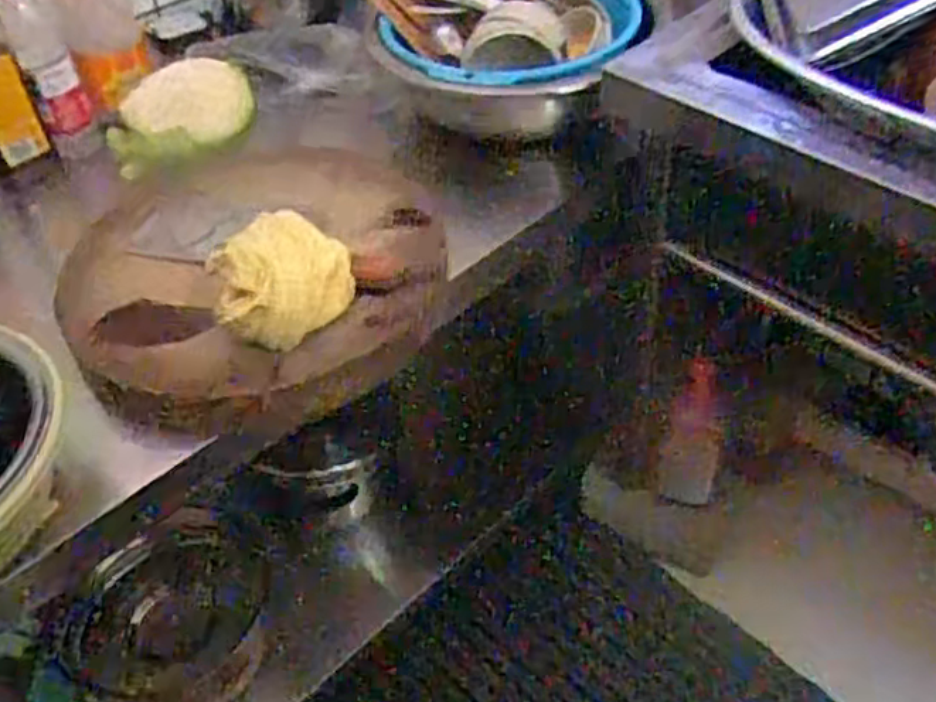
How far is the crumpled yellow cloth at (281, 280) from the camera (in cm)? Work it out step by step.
Edges: (223, 327), (337, 238)
Physical size ≈ 12.8 cm
Size in pixels = sqrt((337 - 223)^2 + (327 - 238)^2) = 145 px
Focal length ≈ 890 px
Distance = focal length * physical size / size in pixels = 890 * 12.8 / 145 = 78.6 cm
